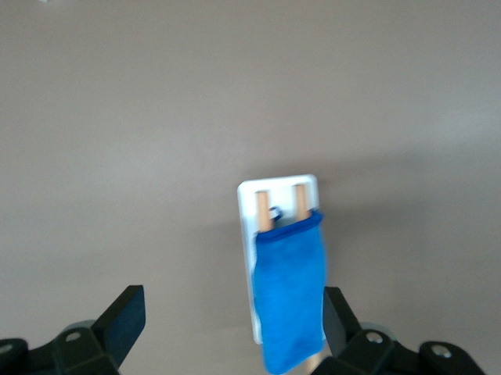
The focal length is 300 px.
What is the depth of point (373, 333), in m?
0.11
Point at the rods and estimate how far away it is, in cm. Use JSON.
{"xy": [264, 211], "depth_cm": 29.9}
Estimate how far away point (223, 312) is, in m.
0.45
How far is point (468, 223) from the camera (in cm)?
41.9
